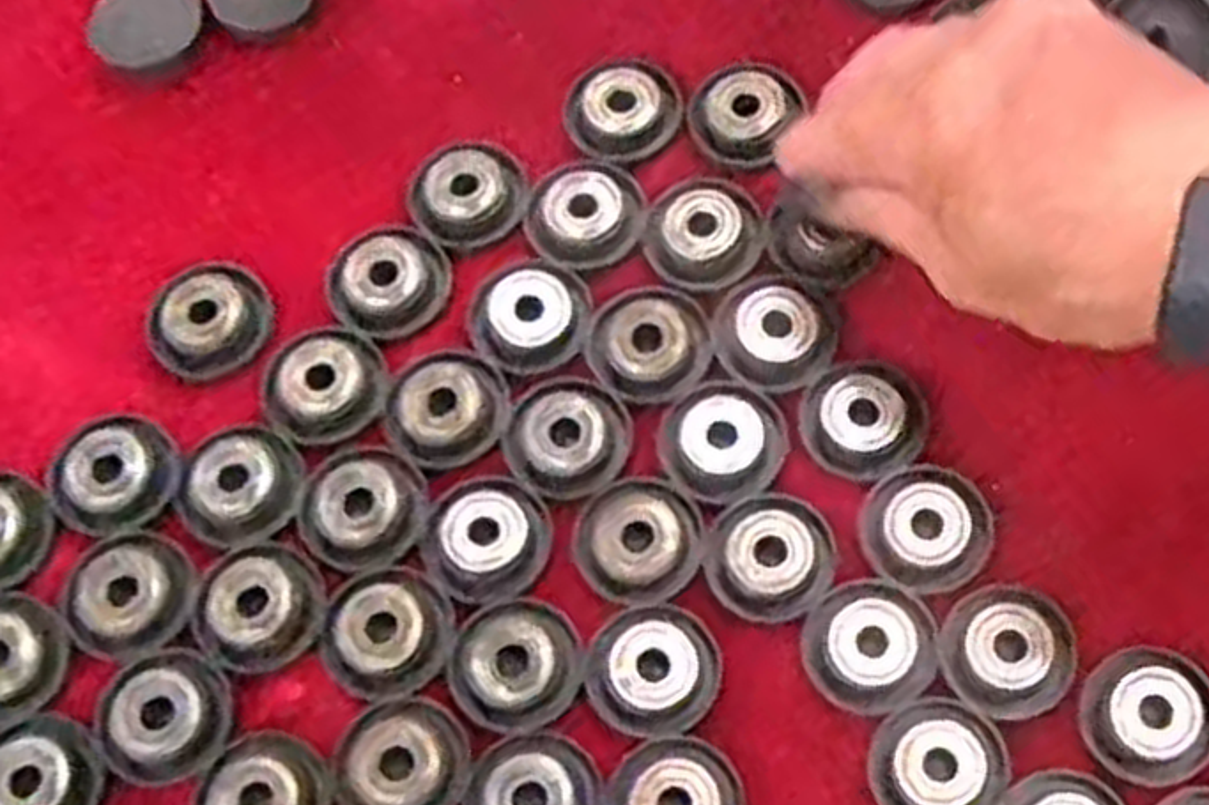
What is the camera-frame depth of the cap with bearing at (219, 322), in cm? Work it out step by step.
Opposite edges: (147, 322), (274, 322)
Real size across the view ≈ 3.5 cm
Apparent size = 274 − 147 = 127 px
Focal length ≈ 1350 px
Depth = focal length × real size / apparent size = 1350 × 3.5 / 127 = 37.2 cm
